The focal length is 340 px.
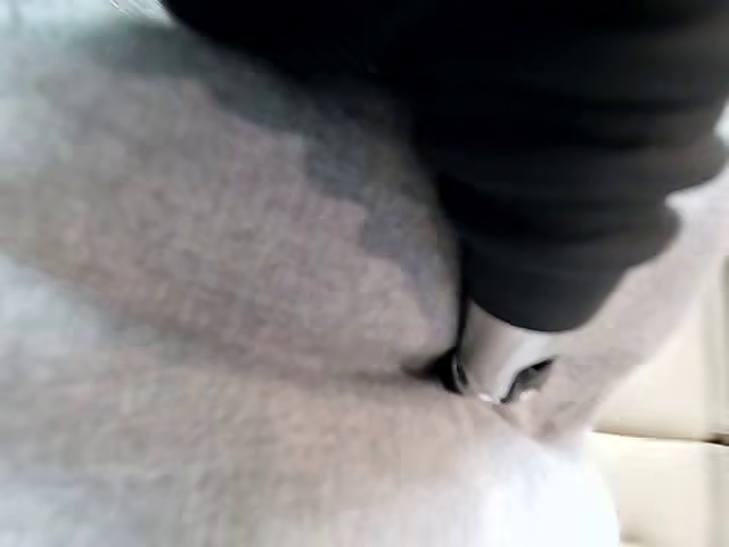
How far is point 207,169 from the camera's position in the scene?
0.262ft

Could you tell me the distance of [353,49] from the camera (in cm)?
6.0

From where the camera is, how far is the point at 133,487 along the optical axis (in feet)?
0.238

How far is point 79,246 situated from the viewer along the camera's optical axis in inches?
3.21

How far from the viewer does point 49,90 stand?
72 millimetres

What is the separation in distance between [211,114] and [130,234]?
34mm

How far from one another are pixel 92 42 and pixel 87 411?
0.078m

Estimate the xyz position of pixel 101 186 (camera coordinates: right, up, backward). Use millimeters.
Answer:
(-61, 22, -79)

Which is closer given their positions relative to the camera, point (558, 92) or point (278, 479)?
point (558, 92)

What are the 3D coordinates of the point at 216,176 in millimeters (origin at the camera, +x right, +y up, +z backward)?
(-36, 25, -80)

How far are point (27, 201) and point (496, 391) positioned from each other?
120 millimetres

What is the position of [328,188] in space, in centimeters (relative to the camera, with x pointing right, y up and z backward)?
(-1.1, 2.2, -8.2)

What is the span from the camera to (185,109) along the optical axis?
7.6cm

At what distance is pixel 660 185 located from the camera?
6.6 centimetres

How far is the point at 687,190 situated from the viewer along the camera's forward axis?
0.232 feet

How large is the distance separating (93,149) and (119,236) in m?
0.019

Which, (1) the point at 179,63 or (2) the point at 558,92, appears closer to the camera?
(2) the point at 558,92

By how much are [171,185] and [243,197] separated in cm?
1.6

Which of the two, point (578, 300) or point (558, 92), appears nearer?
point (558, 92)

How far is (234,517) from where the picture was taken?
7.6cm

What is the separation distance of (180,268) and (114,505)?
5.1 cm
